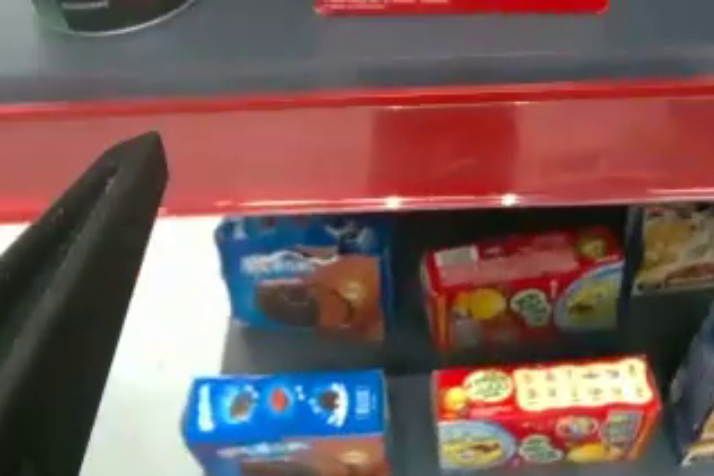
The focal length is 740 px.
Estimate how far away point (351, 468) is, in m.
0.506
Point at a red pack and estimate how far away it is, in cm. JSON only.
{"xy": [561, 411], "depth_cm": 47.4}
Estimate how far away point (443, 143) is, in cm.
23.5
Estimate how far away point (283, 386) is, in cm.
49.6
